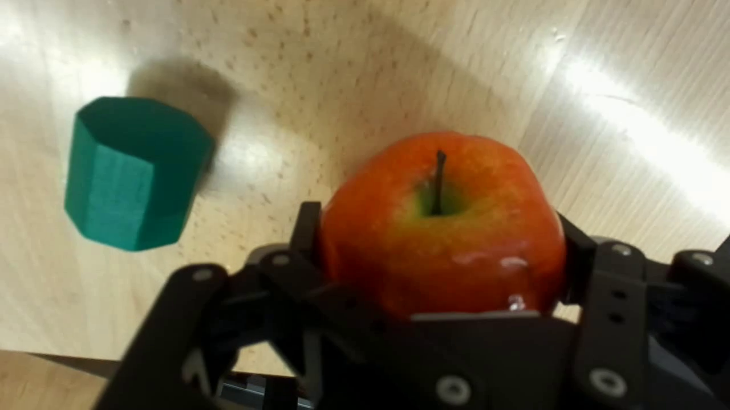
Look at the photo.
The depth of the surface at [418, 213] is 0.125 metres.
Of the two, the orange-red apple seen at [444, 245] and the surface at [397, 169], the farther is the surface at [397, 169].
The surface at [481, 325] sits 0.089 metres from the camera.
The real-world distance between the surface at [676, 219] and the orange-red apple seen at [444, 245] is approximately 0.161 metres.
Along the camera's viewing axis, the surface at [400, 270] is 0.112 metres out.
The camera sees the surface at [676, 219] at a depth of 0.206 metres.
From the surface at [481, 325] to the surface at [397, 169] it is 0.059 metres.
